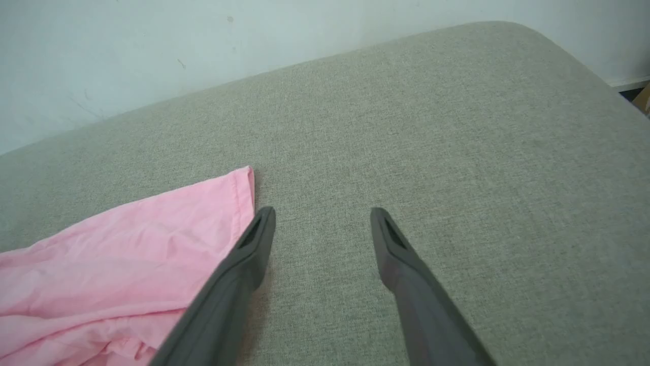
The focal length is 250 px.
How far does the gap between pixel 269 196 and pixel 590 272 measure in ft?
0.768

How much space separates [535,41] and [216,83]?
53.1cm

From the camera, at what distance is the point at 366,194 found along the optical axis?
20.7cm

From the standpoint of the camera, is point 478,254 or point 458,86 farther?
point 458,86

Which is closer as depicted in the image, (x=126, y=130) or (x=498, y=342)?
(x=498, y=342)

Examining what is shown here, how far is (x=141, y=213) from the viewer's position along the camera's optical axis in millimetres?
233

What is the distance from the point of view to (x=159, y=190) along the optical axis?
0.821ft

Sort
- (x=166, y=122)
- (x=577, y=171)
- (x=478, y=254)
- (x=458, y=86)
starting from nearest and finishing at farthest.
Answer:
(x=478, y=254) → (x=577, y=171) → (x=458, y=86) → (x=166, y=122)

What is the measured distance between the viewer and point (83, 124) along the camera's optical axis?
0.552 meters

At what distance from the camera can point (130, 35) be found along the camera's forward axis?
1.367 feet

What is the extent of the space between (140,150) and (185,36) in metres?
0.251

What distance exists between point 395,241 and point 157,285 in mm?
186

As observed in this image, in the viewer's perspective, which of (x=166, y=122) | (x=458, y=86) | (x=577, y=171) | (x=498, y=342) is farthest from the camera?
(x=166, y=122)

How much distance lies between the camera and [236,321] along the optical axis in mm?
67

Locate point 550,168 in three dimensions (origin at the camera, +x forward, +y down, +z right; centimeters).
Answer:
(19.4, -1.0, 18.2)

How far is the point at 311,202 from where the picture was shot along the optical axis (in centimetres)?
21.1

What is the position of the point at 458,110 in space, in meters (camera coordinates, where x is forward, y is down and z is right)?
(0.244, -0.070, 0.133)

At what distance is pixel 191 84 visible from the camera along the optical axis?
1.656 feet

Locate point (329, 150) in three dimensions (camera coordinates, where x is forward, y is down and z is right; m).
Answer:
(0.241, -0.030, 0.006)

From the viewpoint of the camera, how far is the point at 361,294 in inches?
6.64

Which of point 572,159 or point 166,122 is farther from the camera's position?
point 166,122

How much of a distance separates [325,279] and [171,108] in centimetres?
33.8

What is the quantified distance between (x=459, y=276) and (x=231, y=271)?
15.1 cm
